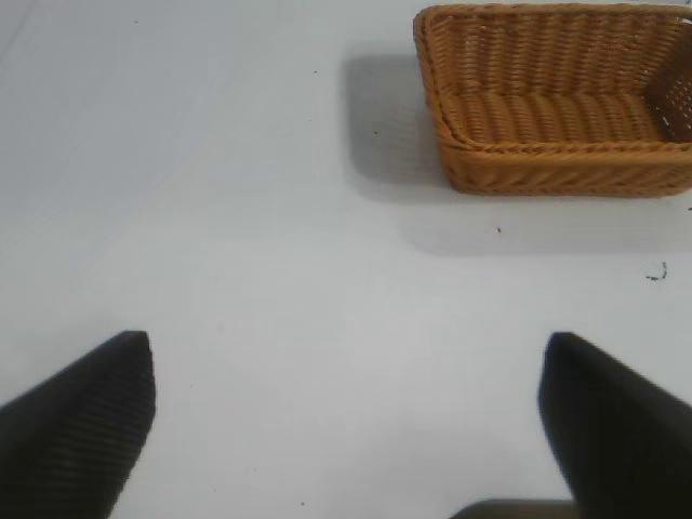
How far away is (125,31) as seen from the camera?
1.722ft

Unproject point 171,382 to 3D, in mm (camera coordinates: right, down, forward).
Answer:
(-109, 82, 336)

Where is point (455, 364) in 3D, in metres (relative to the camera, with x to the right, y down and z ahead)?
(0.065, 0.076, 0.356)

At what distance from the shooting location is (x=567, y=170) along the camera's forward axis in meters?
0.395

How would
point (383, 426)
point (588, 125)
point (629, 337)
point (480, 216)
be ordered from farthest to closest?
point (588, 125), point (480, 216), point (629, 337), point (383, 426)

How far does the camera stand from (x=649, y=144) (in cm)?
38.4

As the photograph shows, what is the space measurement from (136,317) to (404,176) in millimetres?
224

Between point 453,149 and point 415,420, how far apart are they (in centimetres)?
17.9

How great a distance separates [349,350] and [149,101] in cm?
28.0

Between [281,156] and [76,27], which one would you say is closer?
[281,156]

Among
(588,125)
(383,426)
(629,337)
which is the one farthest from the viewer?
(588,125)

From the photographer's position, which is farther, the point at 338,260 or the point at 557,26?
the point at 557,26

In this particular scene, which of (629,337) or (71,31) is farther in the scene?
(71,31)

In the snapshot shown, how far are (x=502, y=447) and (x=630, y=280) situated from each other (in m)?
0.164

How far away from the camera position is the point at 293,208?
42.0 centimetres

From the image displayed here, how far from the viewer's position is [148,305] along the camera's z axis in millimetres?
365

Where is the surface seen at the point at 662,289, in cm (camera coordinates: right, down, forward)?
(22.0, 3.1, 40.1)

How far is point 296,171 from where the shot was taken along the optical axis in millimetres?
442

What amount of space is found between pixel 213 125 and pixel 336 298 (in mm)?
192

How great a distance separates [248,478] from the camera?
30.7cm

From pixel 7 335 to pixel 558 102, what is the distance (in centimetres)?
46.6

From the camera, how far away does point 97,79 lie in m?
0.486

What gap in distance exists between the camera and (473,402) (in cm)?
34.2
